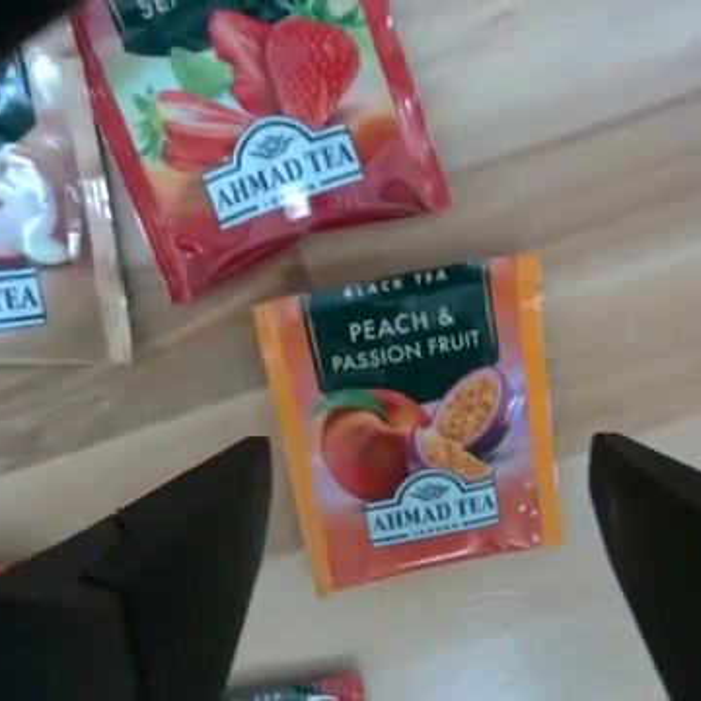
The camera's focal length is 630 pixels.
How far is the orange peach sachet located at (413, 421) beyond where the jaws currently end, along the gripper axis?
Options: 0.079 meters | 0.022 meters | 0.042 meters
0.042 meters

